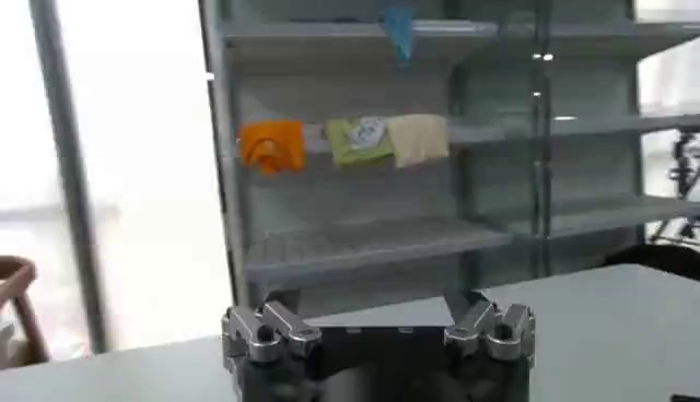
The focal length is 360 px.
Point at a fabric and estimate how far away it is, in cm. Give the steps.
Location: (417, 131)
Opposite edges: (414, 115), (425, 160)
Apparent size = √((425 - 414)² + (160 - 115)²) = 46 px
Real size ≈ 15.0 cm
Depth = focal length × real size / apparent size = 360 × 15.0 / 46 = 117.4 cm
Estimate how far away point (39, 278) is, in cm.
153.9
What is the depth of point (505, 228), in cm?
130.3
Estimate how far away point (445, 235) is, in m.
1.29
